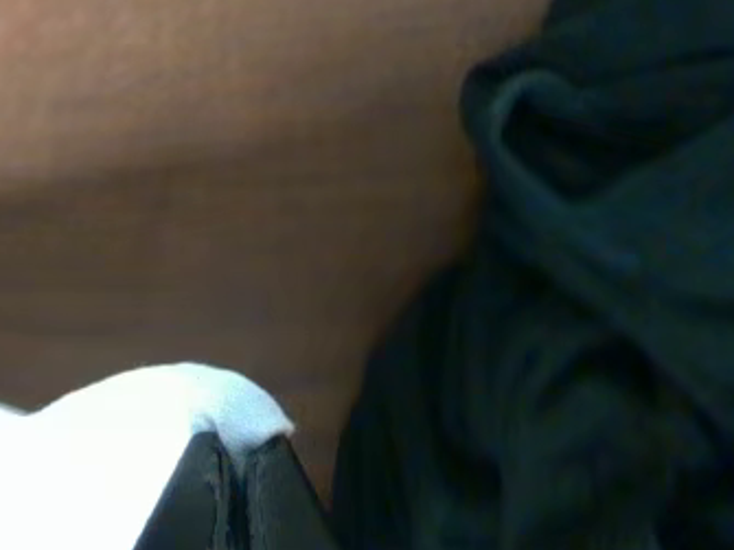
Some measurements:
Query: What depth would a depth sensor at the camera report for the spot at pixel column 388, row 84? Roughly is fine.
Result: Estimated at 27cm.
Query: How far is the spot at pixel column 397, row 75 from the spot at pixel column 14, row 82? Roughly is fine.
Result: They're about 15cm apart.
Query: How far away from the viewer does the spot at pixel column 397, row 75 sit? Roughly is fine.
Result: Approximately 27cm.
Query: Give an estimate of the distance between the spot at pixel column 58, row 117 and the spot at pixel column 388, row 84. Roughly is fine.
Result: About 13cm apart.
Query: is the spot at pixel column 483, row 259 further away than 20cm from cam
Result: yep
